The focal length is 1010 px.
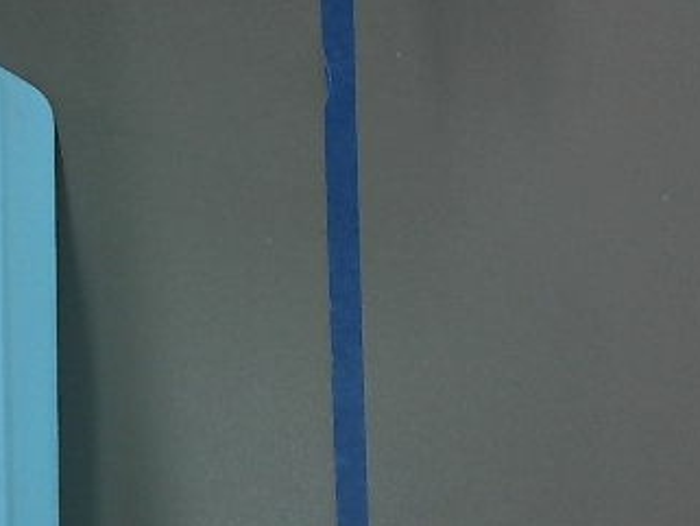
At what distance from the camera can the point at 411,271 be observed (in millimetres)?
323

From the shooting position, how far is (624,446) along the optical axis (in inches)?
13.28

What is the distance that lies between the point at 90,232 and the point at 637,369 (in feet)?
0.588

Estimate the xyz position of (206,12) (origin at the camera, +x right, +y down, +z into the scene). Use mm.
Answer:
(-44, -78, 305)

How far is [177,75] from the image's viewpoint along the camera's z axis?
0.307 meters

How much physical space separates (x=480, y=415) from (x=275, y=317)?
0.073 m

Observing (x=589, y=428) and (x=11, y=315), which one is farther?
(x=589, y=428)

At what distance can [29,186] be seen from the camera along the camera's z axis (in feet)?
0.816

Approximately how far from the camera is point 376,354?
0.326 m

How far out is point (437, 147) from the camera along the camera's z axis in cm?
31.8

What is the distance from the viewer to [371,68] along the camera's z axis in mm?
313

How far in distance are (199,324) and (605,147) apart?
0.139m

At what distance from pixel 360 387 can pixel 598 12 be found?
139 mm

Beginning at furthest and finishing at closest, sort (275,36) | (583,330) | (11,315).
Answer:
(583,330)
(275,36)
(11,315)

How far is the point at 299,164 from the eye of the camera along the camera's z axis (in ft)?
1.034

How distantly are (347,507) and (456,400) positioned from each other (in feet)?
0.162

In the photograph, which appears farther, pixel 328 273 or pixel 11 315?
pixel 328 273

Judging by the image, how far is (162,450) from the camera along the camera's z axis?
1.064 ft

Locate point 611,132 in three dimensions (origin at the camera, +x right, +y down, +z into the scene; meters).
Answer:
(0.081, -0.041, 0.322)

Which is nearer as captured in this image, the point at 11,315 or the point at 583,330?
the point at 11,315

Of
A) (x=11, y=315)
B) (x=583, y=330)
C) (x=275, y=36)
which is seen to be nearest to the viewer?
(x=11, y=315)

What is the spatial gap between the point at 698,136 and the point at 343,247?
0.380ft

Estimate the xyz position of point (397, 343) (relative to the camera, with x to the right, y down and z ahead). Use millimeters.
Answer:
(15, 25, 326)
